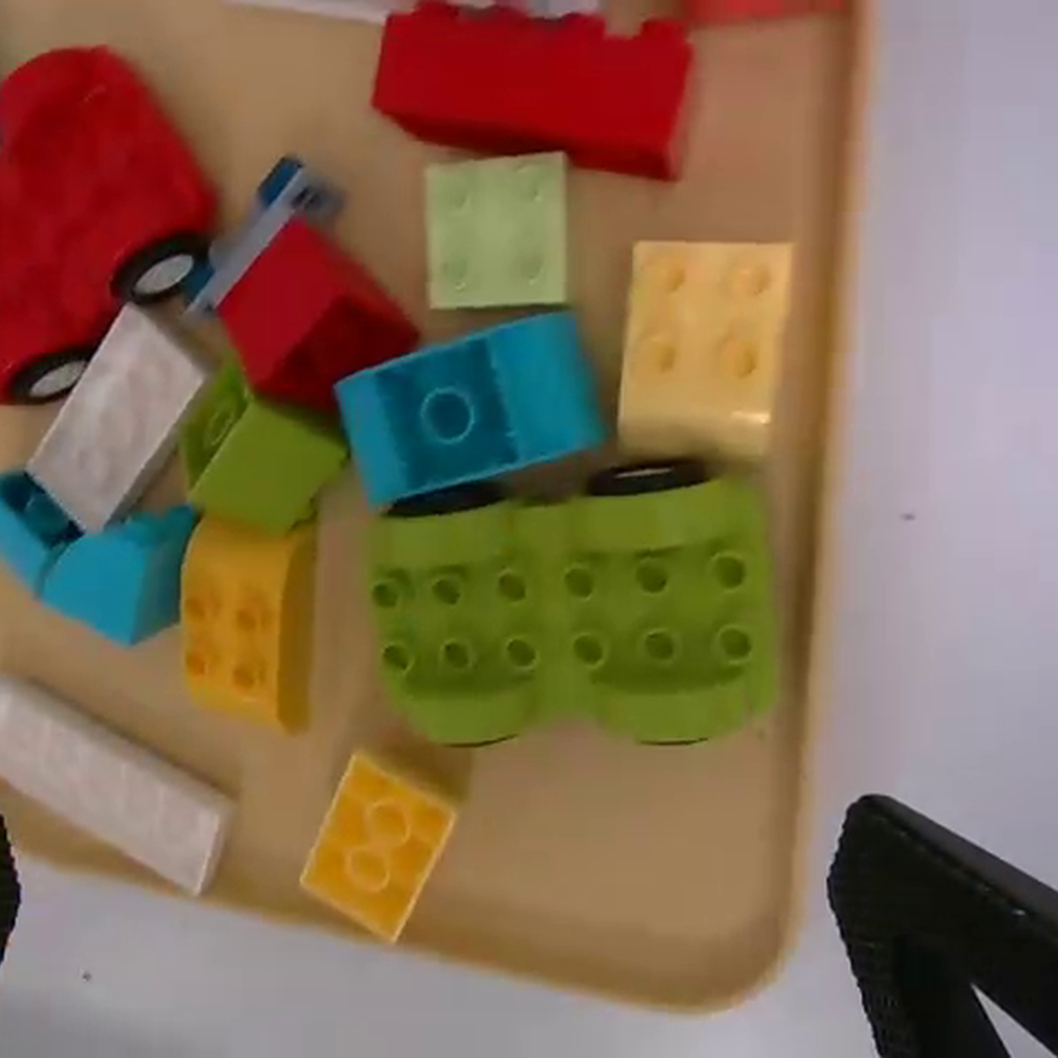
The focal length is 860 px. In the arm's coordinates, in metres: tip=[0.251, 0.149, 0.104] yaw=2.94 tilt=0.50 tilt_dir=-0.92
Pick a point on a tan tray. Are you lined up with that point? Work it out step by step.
Tan tray: at (611, 869)
Spot straight below the gripper: (613, 623)
Gap right in the image ≈ -0.004 m
Gap up in the image ≈ -0.076 m
Image right, in the arm's axes = (cos(yaw), sin(yaw)) = (cos(2.94), sin(2.94)) = (-0.980, 0.200)
Image up, in the arm's axes = (-sin(yaw), cos(yaw)) = (-0.200, -0.980)
Move = gap right * image right + gap up * image up = -0.004 * (-0.980, 0.200) + (-0.076) * (-0.200, -0.980) = (0.019, 0.074) m
New position = tip + move = (0.251, 0.149) + (0.019, 0.074) = (0.270, 0.223) m
Length of the move = sqrt(0.019^2 + 0.074^2) = 0.076 m
Lined up (within 0.02 m)? 0.076 >= 0.02, so no
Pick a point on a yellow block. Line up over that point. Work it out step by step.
Yellow block: at (250, 578)
Spot straight below the gripper: (613, 623)
Gap right in the image ≈ -0.097 m
Gap up in the image ≈ 0.005 m
Image right, in the arm's axes = (cos(yaw), sin(yaw)) = (cos(2.94), sin(2.94)) = (-0.980, 0.200)
Image up, in the arm's axes = (-sin(yaw), cos(yaw)) = (-0.200, -0.980)
Move = gap right * image right + gap up * image up = -0.097 * (-0.980, 0.200) + 0.005 * (-0.200, -0.980) = (0.094, -0.024) m
New position = tip + move = (0.251, 0.149) + (0.094, -0.024) = (0.345, 0.125) m
Length of the move = sqrt(0.094^2 + (-0.024)^2) = 0.097 m
Already lined up (within 0.02 m)? 0.097 >= 0.02, so no
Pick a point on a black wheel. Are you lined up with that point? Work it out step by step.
Black wheel: at (162, 265)
Spot straight below the gripper: (613, 623)
Gap right in the image ≈ -0.119 m
Gap up in the image ≈ 0.088 m
Image right, in the arm's axes = (cos(yaw), sin(yaw)) = (cos(2.94), sin(2.94)) = (-0.980, 0.200)
Image up, in the arm's axes = (-sin(yaw), cos(yaw)) = (-0.200, -0.980)
Move = gap right * image right + gap up * image up = -0.119 * (-0.980, 0.200) + 0.088 * (-0.200, -0.980) = (0.099, -0.110) m
New position = tip + move = (0.251, 0.149) + (0.099, -0.110) = (0.350, 0.039) m
Length of the move = sqrt(0.099^2 + (-0.110)^2) = 0.148 m
Lined up (within 0.02 m)? 0.148 >= 0.02, so no
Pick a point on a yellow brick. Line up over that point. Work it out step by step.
Yellow brick: at (708, 303)
Spot straight below the gripper: (613, 623)
Gap right in the image ≈ 0.019 m
Gap up in the image ≈ 0.070 m
Image right, in the arm's axes = (cos(yaw), sin(yaw)) = (cos(2.94), sin(2.94)) = (-0.980, 0.200)
Image up, in the arm's axes = (-sin(yaw), cos(yaw)) = (-0.200, -0.980)
Move = gap right * image right + gap up * image up = 0.019 * (-0.980, 0.200) + 0.070 * (-0.200, -0.980) = (-0.033, -0.065) m
New position = tip + move = (0.251, 0.149) + (-0.033, -0.065) = (0.218, 0.084) m
Length of the move = sqrt((-0.033)^2 + (-0.065)^2) = 0.073 m
Already lined up (within 0.02 m)? 0.073 >= 0.02, so no
